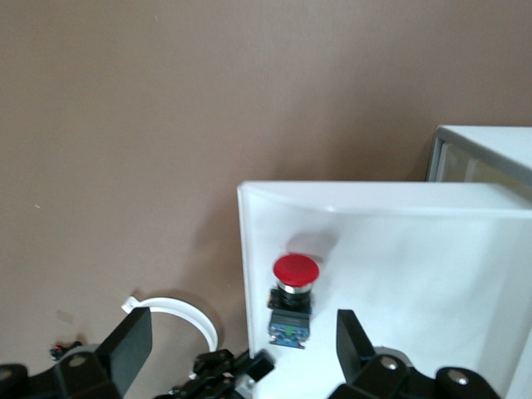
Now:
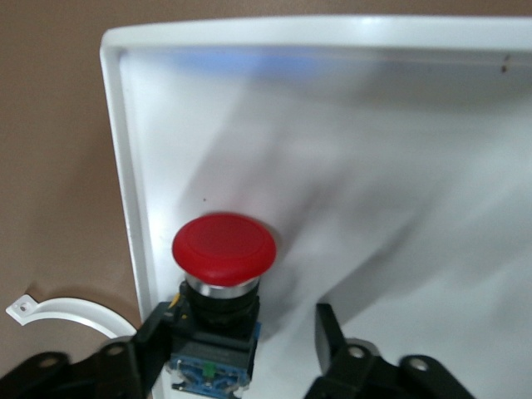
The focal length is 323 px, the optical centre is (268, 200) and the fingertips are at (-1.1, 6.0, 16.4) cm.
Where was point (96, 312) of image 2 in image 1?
[181, 306]
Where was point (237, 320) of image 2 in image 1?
[302, 304]
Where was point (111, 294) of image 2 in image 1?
[193, 295]
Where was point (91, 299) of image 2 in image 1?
[176, 298]
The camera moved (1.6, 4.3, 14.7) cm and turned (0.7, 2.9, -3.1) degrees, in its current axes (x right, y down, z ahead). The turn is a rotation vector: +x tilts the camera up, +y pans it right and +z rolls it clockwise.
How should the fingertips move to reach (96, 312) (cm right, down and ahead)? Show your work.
Same point in image 1: (181, 306)
Lens distortion: small
Without the rotation = (181, 306) rotated by (-0.7, -2.9, 3.1) degrees = (157, 307)
Disparity in x = 157 - 96 = 61 px
Pixels from centre = 157 - 268 = -111 px
Depth = (focal length * move right - pixels from centre * move ahead) / disparity = (323 * 1.6 - (-111) * 14.7) / 61 = (516.8 - (-1631.7)) / 61 = 2148.5 / 61 = 35.2 cm
Right of the camera ≈ -19.0 cm
Down from the camera ≈ 12.3 cm
Offset = (right, down, depth) - fingertips = (-19.0, 12.3, 35.2) - (-1.1, 6.0, 16.4) = (-17.9, 6.3, 18.8) cm
If I closed now, would that point be between the fingertips? no
